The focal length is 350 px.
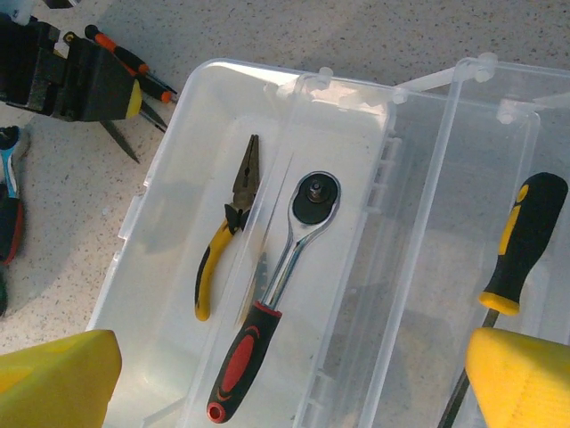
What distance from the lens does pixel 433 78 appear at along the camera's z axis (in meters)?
0.182

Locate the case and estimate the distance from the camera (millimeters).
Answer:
[165,192], 263 millimeters

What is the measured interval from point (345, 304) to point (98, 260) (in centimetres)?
22.9

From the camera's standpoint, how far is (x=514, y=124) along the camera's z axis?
186 mm

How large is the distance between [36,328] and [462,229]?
15.06 inches

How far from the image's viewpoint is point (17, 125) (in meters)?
0.387

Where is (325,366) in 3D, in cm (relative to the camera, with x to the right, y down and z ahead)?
(2.9, 11.1, 25.9)

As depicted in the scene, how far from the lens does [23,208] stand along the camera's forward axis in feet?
1.169

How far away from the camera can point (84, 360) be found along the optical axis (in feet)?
0.261

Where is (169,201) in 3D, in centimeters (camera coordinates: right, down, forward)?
(-9.0, -1.3, 27.0)

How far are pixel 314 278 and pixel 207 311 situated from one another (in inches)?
3.56

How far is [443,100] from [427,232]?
0.114m

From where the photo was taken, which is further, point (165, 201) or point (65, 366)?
point (165, 201)

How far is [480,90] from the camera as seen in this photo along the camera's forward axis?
174 mm

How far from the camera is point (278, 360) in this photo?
26.7cm

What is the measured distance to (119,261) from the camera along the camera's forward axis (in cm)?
23.8

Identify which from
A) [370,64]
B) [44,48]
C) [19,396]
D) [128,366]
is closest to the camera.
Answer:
[19,396]

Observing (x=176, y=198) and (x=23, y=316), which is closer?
(x=176, y=198)
